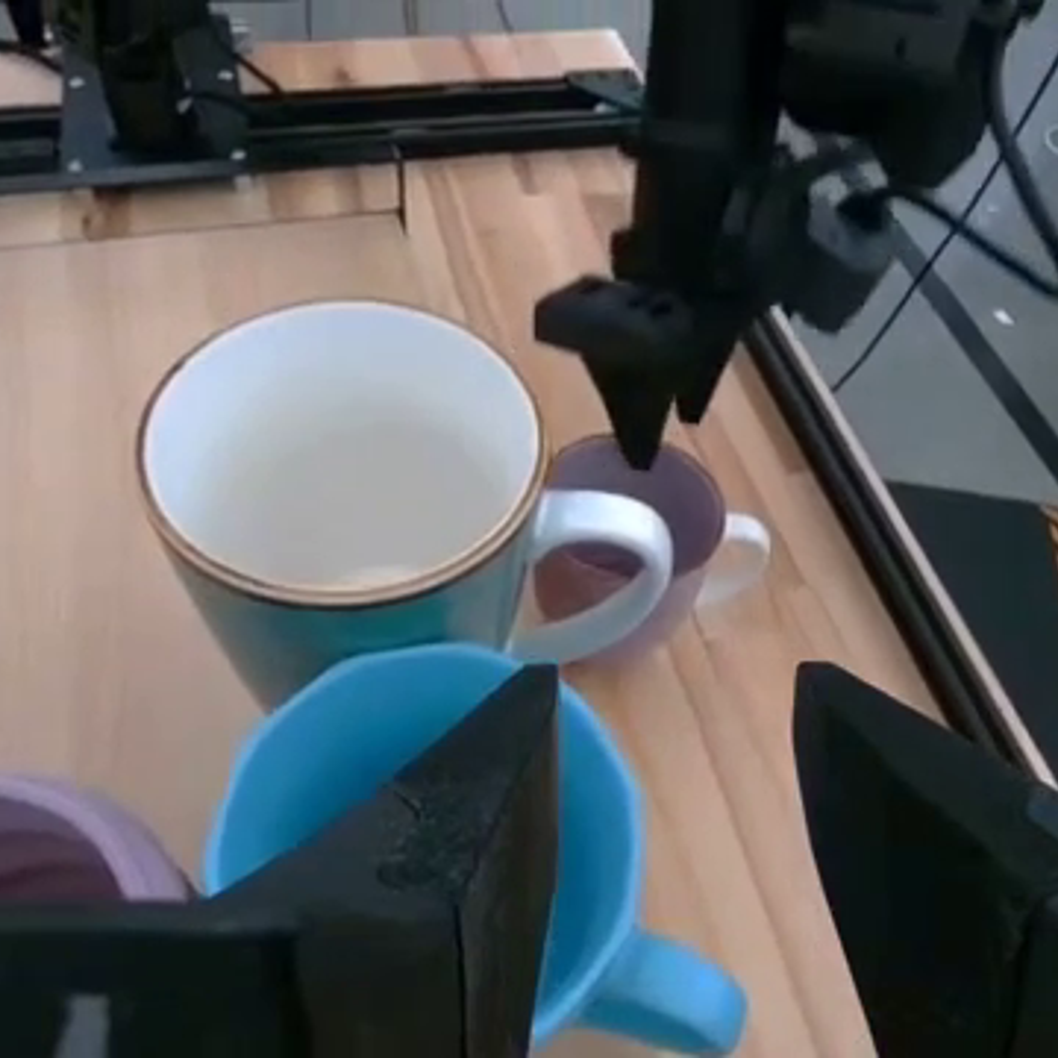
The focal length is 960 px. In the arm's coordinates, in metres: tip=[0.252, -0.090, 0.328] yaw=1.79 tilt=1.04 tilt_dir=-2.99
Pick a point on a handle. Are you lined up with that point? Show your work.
Handle: pixel (668, 1000)
Going straight down, the gripper lands at: (594, 955)
Error right in the picture ≈ 0.016 m
Error up in the picture ≈ -0.005 m
Picture right, in the arm's axes = (cos(yaw), sin(yaw)) = (cos(1.79), sin(1.79)) = (-0.217, 0.976)
Picture up, in the arm's axes = (-sin(yaw), cos(yaw)) = (-0.976, -0.217)
Move = error right × picture right + error up × picture up = 0.016 × (-0.217, 0.976) + (-0.005) × (-0.976, -0.217) = (0.001, 0.017) m
Target = tip + move = (0.252, -0.090) + (0.001, 0.017) = (0.253, -0.073) m
Length of the move = √(0.001² + 0.017²) = 0.017 m
Lined up (within 0.02 m)? 0.017 < 0.02, so yes
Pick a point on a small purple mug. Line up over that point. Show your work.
Small purple mug: pixel (583, 571)
Going straight down, the gripper lands at: (594, 955)
Error right in the picture ≈ 0.008 m
Error up in the picture ≈ 0.193 m
Picture right, in the arm's axes = (cos(yaw), sin(yaw)) = (cos(1.79), sin(1.79)) = (-0.217, 0.976)
Picture up, in the arm's axes = (-sin(yaw), cos(yaw)) = (-0.976, -0.217)
Move = error right × picture right + error up × picture up = 0.008 × (-0.217, 0.976) + 0.193 × (-0.976, -0.217) = (-0.190, -0.034) m
Target = tip + move = (0.252, -0.090) + (-0.190, -0.034) = (0.062, -0.124) m
Length of the move = √((-0.190)² + (-0.034)²) = 0.193 m
Already lined up (within 0.02 m)? 0.193 ≥ 0.02, so no
